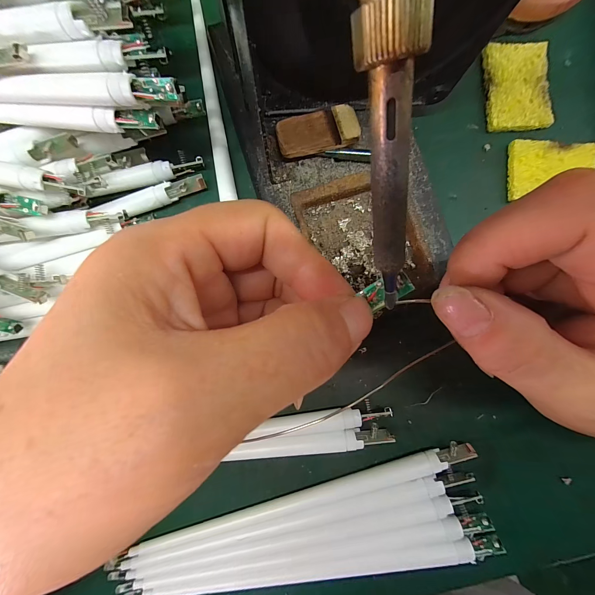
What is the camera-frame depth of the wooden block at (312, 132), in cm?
15.8
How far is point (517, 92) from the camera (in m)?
0.17
